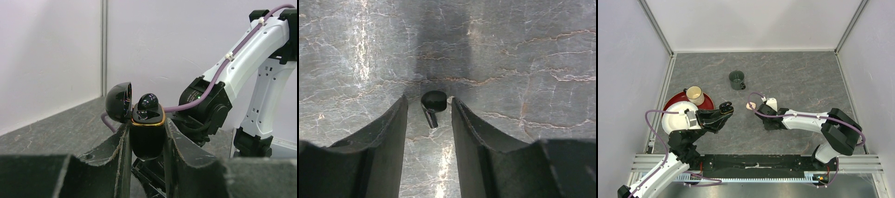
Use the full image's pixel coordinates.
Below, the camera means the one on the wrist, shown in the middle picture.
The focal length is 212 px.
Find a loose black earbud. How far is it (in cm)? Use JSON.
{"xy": [433, 100], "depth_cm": 14.0}
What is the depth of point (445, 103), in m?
0.143
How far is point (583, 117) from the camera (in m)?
0.157
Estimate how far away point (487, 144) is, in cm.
7.2
